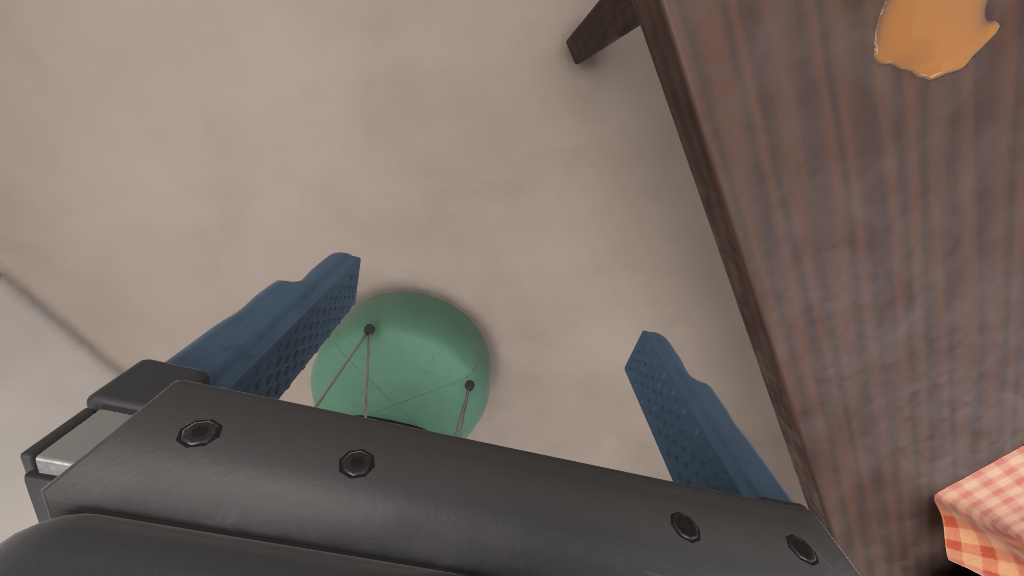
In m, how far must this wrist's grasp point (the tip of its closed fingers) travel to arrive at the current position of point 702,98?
0.279

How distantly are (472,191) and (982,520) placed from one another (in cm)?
109.4

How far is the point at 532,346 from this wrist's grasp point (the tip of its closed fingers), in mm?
1156

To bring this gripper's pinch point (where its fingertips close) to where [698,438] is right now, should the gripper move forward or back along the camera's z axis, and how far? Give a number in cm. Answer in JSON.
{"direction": "back", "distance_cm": 4.5}

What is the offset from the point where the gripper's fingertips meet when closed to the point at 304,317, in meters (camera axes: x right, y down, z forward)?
(-0.051, -0.003, -0.049)

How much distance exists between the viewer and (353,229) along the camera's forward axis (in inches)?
44.19

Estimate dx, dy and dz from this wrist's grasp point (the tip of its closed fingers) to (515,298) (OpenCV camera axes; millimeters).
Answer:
(15, 22, 1064)

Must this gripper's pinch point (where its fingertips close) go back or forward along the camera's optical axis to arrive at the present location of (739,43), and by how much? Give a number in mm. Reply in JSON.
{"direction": "forward", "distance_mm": 145}

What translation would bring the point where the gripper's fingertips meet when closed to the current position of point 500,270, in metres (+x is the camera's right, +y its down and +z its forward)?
(-0.031, -0.064, 1.024)

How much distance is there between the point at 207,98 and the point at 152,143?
209 millimetres

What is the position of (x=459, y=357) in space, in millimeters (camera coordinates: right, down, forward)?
(-145, 191, 1069)

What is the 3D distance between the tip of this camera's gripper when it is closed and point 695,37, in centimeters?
28.7

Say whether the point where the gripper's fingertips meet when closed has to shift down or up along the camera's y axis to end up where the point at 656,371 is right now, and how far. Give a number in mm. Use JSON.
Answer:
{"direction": "down", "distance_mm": 18}

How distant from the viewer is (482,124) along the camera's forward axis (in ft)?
3.294

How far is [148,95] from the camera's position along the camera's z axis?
0.976 meters

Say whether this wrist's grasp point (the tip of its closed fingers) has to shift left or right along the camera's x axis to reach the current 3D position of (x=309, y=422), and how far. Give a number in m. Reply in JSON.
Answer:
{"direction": "left", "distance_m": 0.026}

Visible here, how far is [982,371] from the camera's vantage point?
16.83 inches

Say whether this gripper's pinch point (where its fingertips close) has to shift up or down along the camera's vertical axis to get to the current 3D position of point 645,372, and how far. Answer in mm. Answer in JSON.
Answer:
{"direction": "down", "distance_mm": 20}

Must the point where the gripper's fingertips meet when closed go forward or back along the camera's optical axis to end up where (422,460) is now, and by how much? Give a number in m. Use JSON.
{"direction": "back", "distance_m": 0.095}

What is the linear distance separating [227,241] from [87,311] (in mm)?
568
